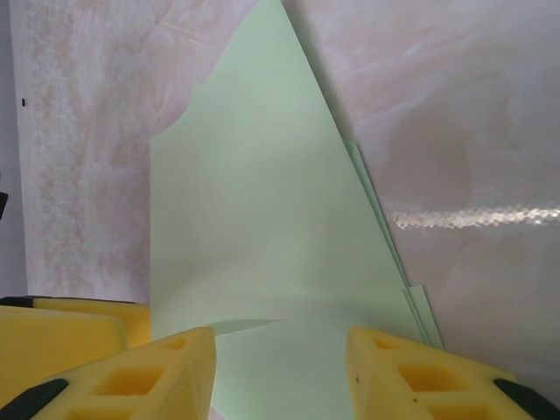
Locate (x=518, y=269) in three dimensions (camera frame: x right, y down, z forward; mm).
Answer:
(49, 11, 71)

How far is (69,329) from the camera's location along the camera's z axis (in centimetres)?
9.3

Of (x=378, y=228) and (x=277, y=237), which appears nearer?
(x=378, y=228)

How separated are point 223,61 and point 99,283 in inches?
7.95

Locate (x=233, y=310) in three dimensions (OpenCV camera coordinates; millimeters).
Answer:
(-19, 39, 138)

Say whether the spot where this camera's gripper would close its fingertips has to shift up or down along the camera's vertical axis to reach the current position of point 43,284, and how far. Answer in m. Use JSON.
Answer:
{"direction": "down", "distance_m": 0.049}

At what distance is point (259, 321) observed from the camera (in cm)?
12.6

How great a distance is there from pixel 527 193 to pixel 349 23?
6.5 cm

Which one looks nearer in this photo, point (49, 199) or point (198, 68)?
point (198, 68)

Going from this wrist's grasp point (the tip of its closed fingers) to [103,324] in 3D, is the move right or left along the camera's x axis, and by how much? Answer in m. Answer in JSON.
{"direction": "left", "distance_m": 0.052}

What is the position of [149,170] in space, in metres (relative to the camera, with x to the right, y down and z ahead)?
(-0.073, -0.024, 0.191)

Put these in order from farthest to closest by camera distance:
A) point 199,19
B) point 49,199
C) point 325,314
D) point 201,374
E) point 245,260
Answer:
point 49,199 > point 199,19 > point 245,260 > point 325,314 > point 201,374

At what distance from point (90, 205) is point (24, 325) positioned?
20.3cm

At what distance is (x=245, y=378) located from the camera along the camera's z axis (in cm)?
13.3

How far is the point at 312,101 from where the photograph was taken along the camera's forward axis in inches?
4.22

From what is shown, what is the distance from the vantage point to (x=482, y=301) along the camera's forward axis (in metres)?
0.076

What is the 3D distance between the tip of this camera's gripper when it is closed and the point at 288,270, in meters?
0.027

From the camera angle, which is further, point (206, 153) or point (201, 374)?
point (206, 153)

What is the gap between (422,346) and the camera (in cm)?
7.7

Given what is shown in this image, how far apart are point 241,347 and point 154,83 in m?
0.141

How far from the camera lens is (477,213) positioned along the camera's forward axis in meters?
0.076

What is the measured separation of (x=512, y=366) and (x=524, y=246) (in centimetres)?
2.6

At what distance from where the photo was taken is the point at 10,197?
50.5 cm

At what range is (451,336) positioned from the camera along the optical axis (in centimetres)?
8.0

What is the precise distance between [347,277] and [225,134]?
76mm

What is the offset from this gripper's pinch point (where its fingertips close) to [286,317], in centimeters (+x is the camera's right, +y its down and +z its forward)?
(0.1, 0.0, 2.3)

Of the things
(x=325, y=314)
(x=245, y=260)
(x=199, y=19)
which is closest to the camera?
(x=325, y=314)
